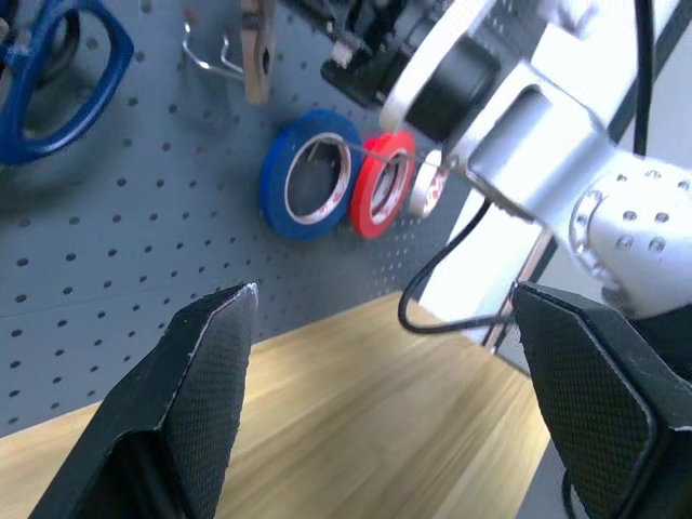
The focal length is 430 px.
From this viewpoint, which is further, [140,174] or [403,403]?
[403,403]

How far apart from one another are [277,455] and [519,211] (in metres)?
0.278

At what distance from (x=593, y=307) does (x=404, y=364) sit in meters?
0.464

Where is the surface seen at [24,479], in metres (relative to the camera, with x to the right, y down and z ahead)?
(-0.203, 0.139, 0.270)

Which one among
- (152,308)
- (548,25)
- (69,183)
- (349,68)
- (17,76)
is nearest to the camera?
(17,76)

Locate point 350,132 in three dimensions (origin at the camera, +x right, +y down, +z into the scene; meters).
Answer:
(0.007, -0.111, 0.365)

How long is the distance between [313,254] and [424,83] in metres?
0.292

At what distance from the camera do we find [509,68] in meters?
0.171

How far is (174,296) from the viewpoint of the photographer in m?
0.334

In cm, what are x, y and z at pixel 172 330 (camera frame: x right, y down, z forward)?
(-3.0, 1.2, 7.6)

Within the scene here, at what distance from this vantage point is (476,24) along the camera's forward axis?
0.169 meters

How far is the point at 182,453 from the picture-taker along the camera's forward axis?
0.064 meters

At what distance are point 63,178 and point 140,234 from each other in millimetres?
64

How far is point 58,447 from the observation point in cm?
29.3

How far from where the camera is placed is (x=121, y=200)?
260 mm

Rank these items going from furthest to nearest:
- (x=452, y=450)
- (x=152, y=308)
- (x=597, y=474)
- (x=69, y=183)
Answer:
(x=452, y=450) > (x=152, y=308) > (x=69, y=183) > (x=597, y=474)

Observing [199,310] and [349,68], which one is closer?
[199,310]

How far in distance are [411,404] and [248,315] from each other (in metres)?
0.405

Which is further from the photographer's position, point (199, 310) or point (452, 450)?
point (452, 450)

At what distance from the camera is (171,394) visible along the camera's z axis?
0.063 meters

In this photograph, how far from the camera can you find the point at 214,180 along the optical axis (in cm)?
30.2

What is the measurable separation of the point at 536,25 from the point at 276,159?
47.2 cm

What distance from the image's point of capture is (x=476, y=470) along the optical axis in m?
0.414
